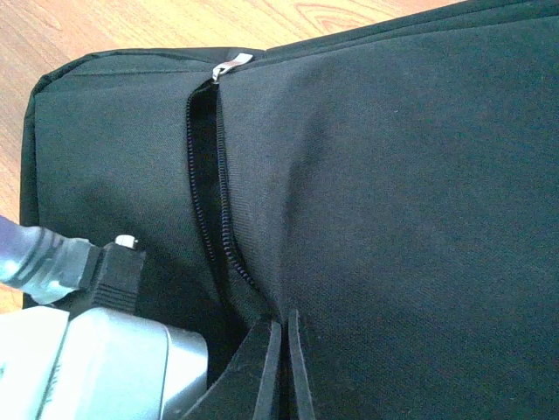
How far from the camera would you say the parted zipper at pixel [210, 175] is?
15.8 centimeters
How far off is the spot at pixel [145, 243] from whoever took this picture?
15.6 centimeters
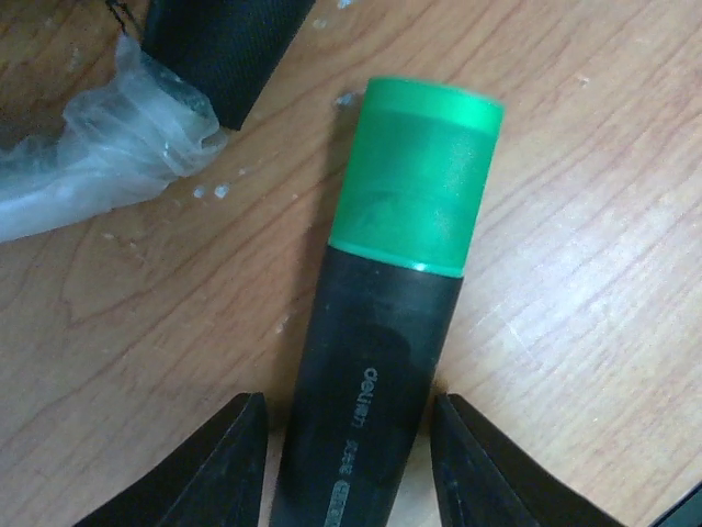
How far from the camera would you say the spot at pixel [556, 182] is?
9.1 centimeters
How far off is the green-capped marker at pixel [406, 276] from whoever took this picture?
7.7 centimeters
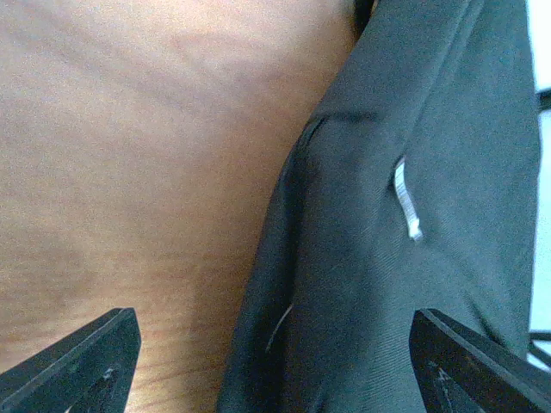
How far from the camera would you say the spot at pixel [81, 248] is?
10.9 centimeters
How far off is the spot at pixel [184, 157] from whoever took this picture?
14.1 centimeters
